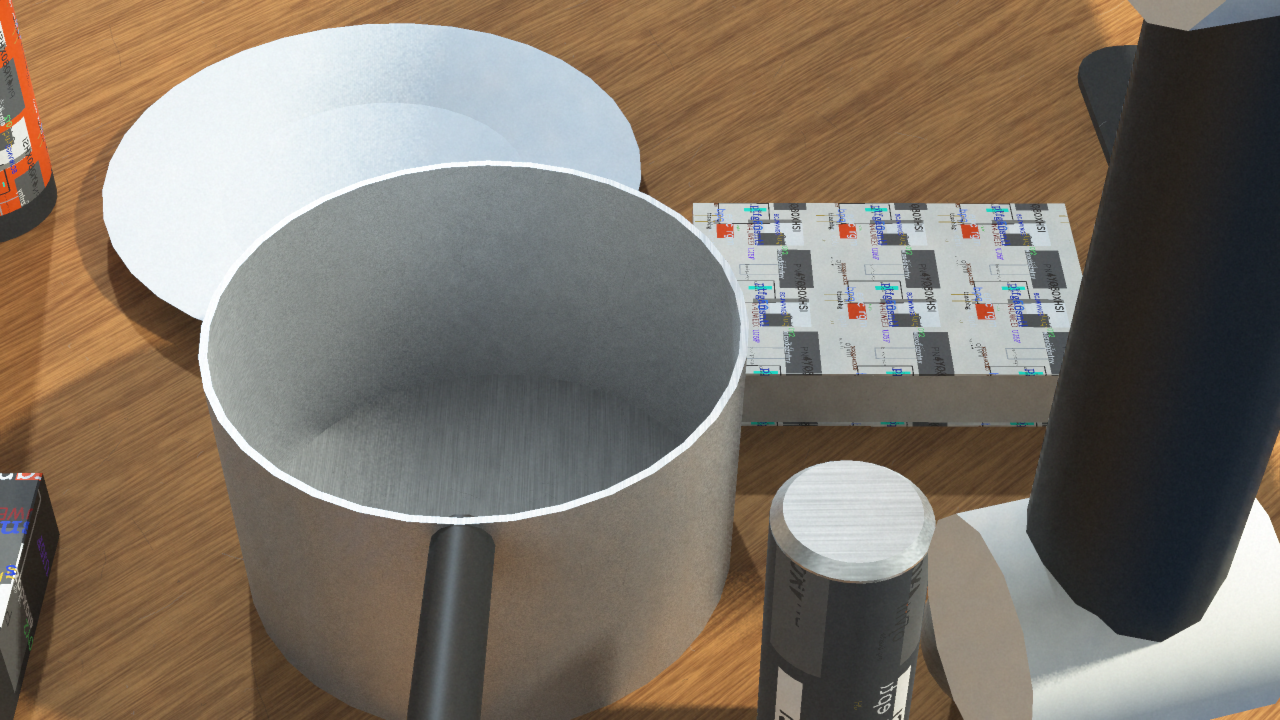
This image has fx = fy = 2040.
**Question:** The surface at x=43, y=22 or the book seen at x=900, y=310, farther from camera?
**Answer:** the surface at x=43, y=22

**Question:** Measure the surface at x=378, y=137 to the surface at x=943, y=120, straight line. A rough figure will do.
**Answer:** approximately 286 mm

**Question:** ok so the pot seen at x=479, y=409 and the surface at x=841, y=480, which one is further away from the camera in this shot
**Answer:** the pot seen at x=479, y=409

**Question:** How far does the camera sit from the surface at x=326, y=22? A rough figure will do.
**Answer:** approximately 1104 mm

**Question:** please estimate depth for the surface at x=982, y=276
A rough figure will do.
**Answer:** approximately 898 mm

